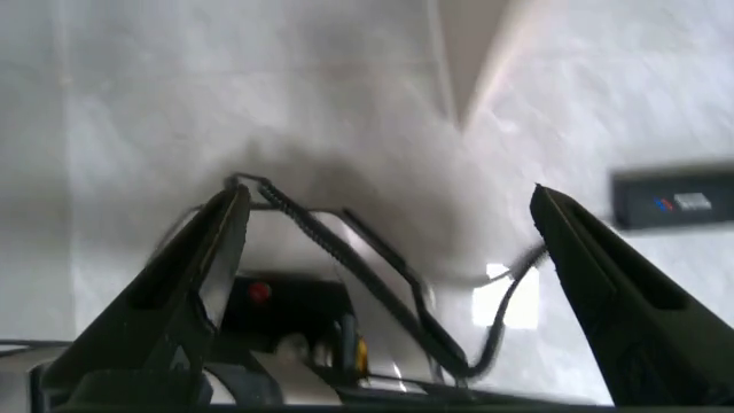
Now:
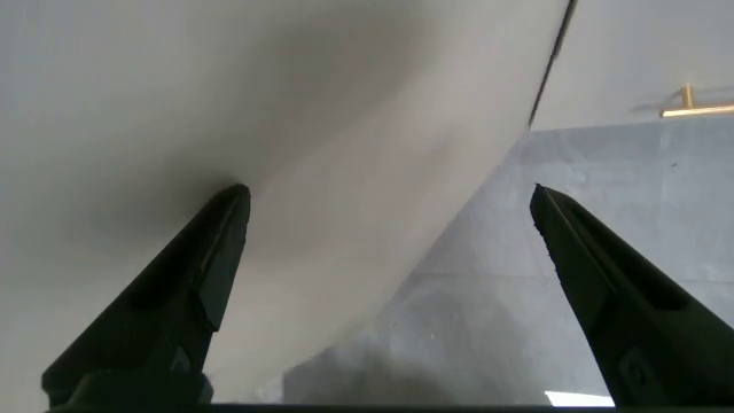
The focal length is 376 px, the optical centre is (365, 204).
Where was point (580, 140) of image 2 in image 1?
out of view
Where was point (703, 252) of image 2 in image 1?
[567, 25]
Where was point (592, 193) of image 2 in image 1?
out of view
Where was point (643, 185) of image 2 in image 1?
out of view
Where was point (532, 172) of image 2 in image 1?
out of view
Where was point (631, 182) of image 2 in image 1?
out of view
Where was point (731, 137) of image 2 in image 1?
out of view
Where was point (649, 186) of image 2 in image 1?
out of view
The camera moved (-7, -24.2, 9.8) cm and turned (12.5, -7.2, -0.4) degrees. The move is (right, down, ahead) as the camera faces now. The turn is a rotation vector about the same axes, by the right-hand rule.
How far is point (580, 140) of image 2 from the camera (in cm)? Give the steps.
In image 1: out of view, so can't triangulate
Estimated depth ≈ 59.8 cm
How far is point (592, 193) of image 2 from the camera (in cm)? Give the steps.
In image 1: out of view, so can't triangulate
Estimated depth ≈ 60.4 cm
